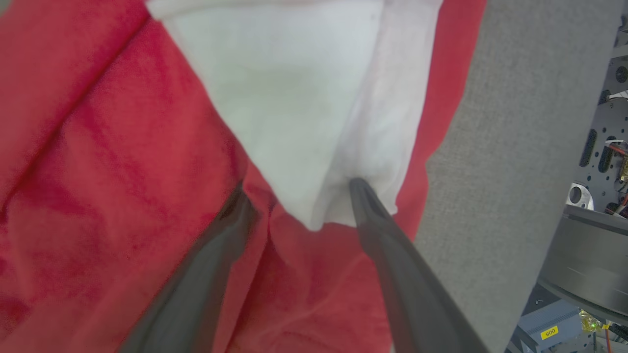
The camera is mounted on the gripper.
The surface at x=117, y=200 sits 8.5 cm from the camera.
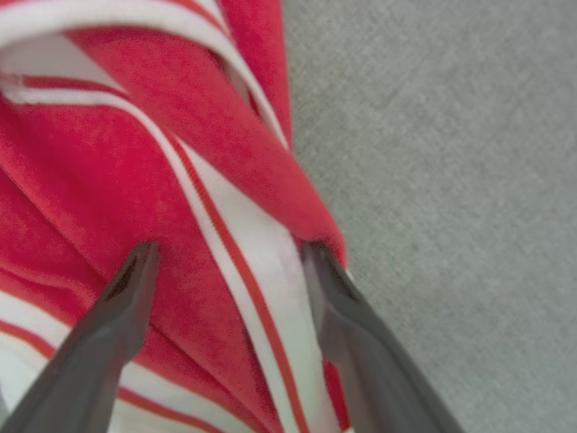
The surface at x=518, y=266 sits 15.5 cm from the camera.
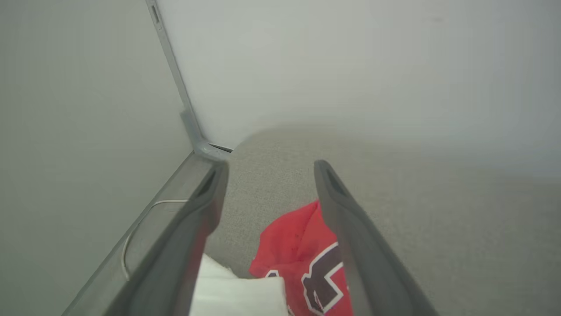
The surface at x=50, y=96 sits 36.5 cm from the camera.
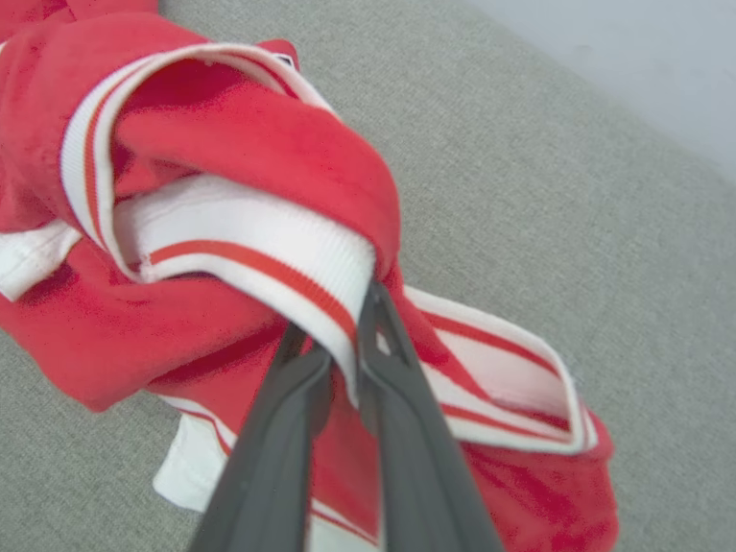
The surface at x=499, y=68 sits 31.5 cm from the camera.
